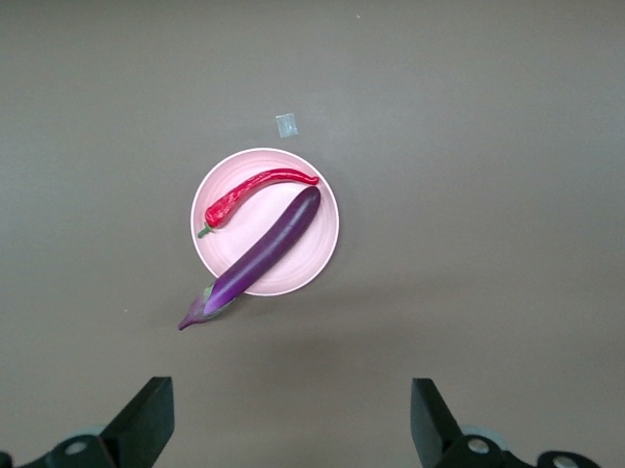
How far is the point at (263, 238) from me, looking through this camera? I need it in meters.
Looks like 0.532 meters.
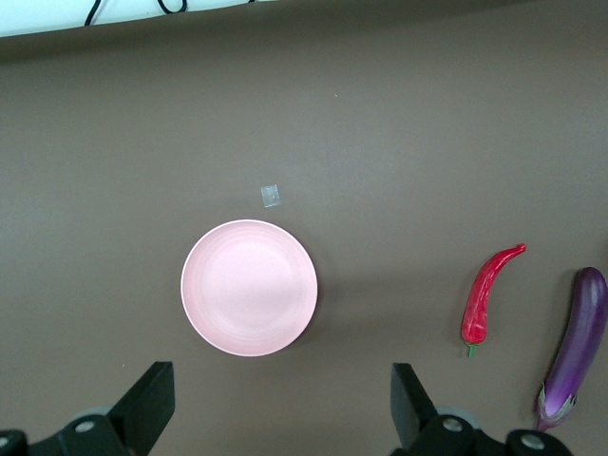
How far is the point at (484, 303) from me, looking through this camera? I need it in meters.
Looks like 0.510 meters.
